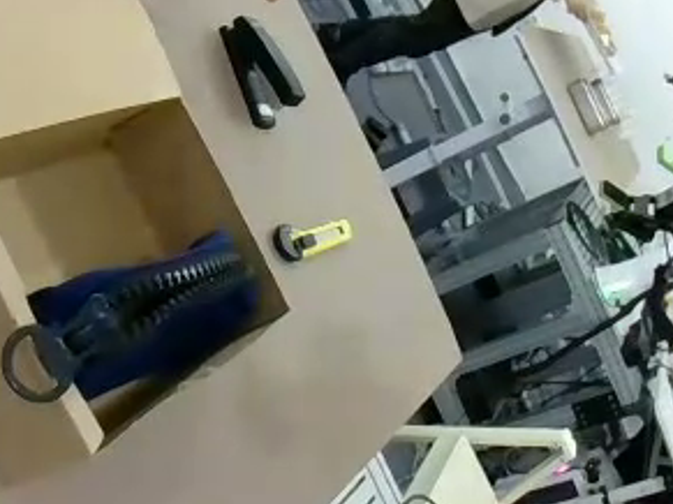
A string stretched from point (558, 269) to point (24, 364) would measure 2.45 m.
Of the pair point (588, 139) and point (276, 350), the one farther out is point (588, 139).
Point (528, 371) and point (276, 350) sit about 2.06 m from each other.
Looking through the camera, point (24, 364) is about 0.42 m away.
